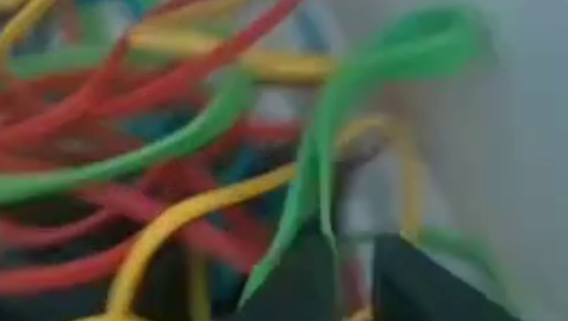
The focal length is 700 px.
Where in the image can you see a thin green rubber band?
(325,106)

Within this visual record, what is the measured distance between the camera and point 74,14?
0.502 ft

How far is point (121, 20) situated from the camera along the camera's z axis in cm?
15.6

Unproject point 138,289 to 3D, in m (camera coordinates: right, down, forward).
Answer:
(-0.025, 0.023, 0.122)

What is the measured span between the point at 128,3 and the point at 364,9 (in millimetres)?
53

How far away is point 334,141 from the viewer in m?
0.141

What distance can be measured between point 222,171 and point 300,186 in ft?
0.049

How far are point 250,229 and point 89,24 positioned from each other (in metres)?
0.061

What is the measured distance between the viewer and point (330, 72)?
0.145 metres

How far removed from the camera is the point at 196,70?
5.24 inches

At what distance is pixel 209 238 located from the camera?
0.124m

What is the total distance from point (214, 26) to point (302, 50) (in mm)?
22

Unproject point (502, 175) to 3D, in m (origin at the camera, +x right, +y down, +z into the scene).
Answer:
(0.043, 0.003, 0.137)

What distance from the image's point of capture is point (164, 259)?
0.126 meters

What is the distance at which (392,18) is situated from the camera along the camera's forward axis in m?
0.144
